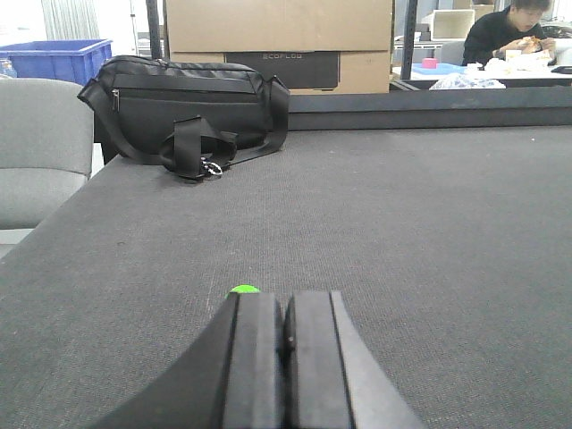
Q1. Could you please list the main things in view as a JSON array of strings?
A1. ["black bag with a strap", "dark grey table surface", "grey chair", "blue plastic bin", "cardboard box", "person in dark clothing", "small bright green object", "dark gripper"]

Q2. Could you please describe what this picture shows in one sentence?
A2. A dark gripper points out over a dark grey table with a small bright green object near its tips and a black strapped bag farther back, while a chair, a blue bin, a cardboard box and a person in dark clothing are in the background.

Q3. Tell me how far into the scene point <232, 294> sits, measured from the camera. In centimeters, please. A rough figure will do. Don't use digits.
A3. Ten centimetres.

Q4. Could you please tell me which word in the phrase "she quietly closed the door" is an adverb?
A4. Quietly

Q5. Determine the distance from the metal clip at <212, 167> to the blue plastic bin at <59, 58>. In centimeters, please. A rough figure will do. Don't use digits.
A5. Ninety-eight centimetres.

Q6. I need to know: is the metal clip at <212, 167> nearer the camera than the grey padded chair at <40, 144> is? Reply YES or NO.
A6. YES.

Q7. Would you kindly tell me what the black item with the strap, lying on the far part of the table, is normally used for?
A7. Carrying personal belongings

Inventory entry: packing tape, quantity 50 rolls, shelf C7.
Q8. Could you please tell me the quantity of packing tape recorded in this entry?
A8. 50 rolls

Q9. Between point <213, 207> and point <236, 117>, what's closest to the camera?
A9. Point <213, 207>.

